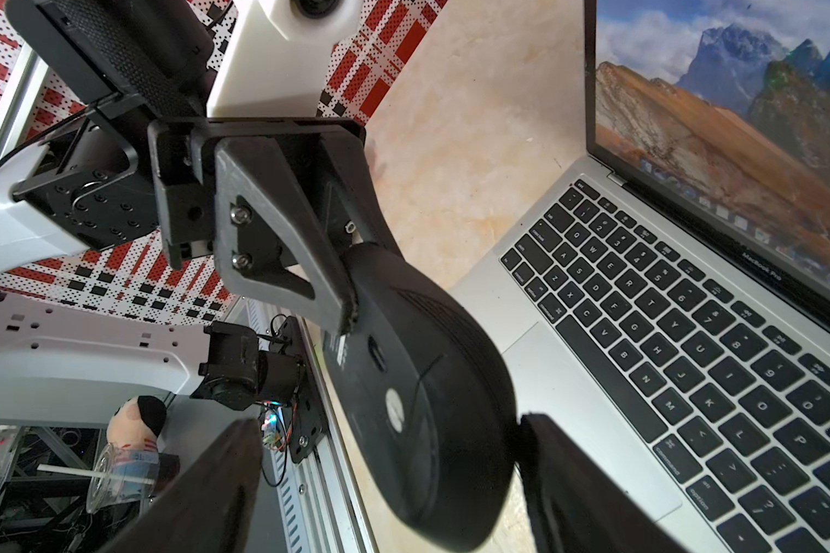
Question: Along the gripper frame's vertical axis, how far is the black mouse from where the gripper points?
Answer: up by 1.4 cm

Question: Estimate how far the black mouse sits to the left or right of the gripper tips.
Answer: right by 0.9 cm

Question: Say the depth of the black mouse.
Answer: about 9.1 cm

